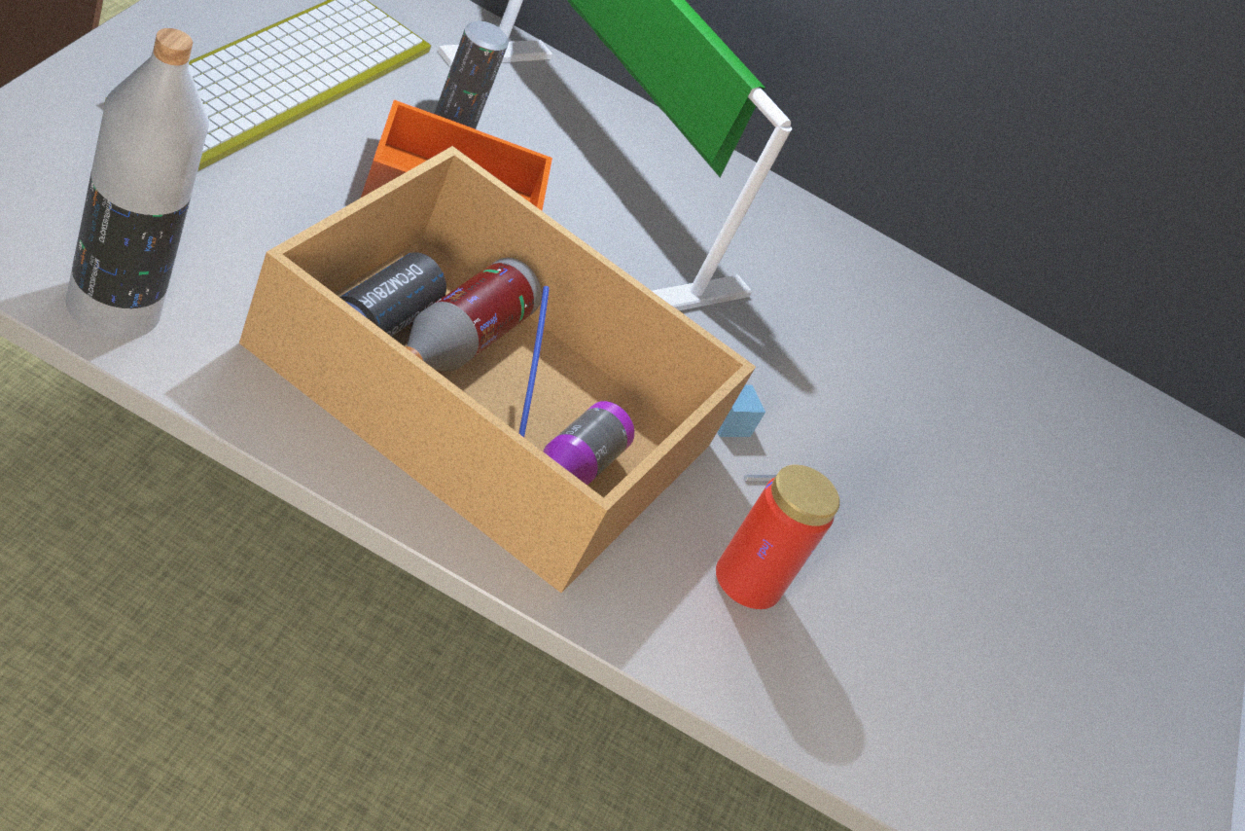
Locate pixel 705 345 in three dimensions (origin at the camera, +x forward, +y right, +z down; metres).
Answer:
(1.706, 0.085, -0.071)

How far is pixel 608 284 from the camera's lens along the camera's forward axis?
1.733 metres

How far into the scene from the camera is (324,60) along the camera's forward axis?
1.977 metres

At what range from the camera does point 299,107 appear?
1.897 metres

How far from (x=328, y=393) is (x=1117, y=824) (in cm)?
86.3

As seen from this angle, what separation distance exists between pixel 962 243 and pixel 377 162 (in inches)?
31.20

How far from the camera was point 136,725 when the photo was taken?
2.257 meters

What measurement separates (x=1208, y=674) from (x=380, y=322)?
0.967 meters

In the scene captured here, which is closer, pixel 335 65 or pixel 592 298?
pixel 592 298

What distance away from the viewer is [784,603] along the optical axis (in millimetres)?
1652

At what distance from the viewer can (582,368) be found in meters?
1.781

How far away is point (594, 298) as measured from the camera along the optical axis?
175.1 centimetres

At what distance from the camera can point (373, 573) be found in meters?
2.590

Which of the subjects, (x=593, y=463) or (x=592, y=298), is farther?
(x=592, y=298)

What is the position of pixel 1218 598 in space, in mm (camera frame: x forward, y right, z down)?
(1918, 683, 210)

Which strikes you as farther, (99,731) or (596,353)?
(99,731)

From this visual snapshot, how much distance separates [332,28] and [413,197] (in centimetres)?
40.3
